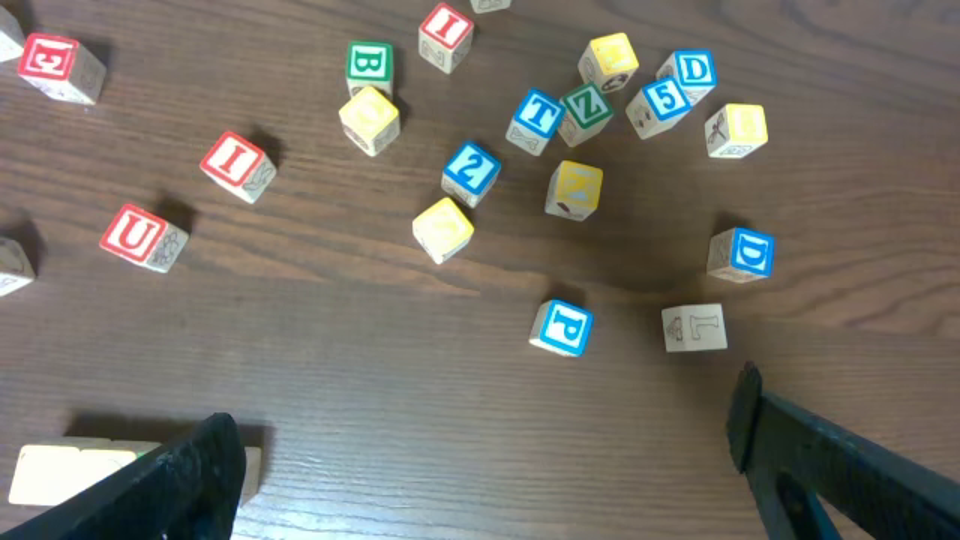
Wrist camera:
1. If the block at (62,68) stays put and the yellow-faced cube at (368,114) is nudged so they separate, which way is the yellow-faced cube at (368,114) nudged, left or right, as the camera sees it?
Right.
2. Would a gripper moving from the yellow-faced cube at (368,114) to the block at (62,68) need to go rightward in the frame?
No.
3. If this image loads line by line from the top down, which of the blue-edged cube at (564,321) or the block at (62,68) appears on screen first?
The block.
